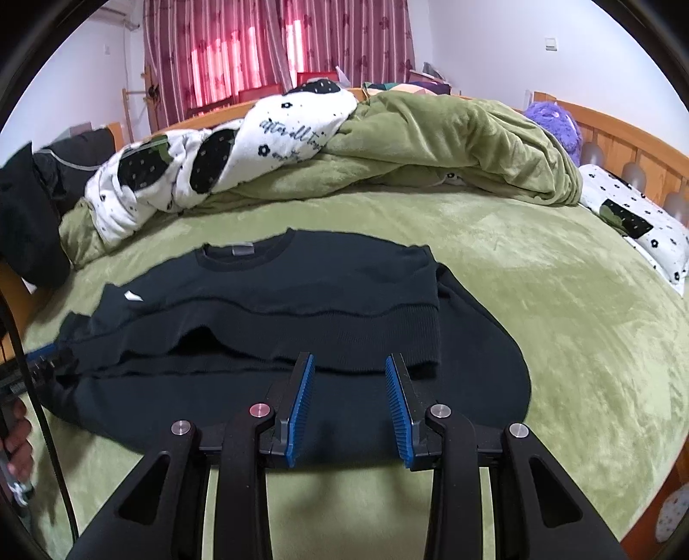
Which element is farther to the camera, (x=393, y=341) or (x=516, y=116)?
(x=516, y=116)

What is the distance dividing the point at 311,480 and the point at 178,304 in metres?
0.21

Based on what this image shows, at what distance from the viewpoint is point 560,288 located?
0.979 ft

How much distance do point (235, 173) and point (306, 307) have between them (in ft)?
1.36

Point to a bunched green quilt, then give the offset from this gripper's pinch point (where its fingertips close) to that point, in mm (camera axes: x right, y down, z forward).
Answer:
(452, 142), offset (220, -364, 347)

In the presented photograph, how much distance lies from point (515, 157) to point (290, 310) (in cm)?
62.5

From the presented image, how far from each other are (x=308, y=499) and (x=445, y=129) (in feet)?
2.06

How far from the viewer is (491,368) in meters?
0.17

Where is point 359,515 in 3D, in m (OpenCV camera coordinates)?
(0.007, 0.155, 0.137)

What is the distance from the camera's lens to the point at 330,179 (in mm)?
529

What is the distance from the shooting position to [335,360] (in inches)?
7.72

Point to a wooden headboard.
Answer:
(624,142)

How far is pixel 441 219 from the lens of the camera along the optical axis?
45.9 centimetres

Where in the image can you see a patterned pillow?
(637, 219)

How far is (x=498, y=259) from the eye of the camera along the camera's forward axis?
35.7cm

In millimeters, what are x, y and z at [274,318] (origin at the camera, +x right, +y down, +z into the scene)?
(-69, 23, 237)

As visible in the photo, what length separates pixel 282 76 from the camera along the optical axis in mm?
1506

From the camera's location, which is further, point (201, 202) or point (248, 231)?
point (201, 202)

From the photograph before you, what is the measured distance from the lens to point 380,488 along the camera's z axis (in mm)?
152

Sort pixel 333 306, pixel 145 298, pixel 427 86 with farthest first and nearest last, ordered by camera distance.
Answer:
1. pixel 427 86
2. pixel 145 298
3. pixel 333 306
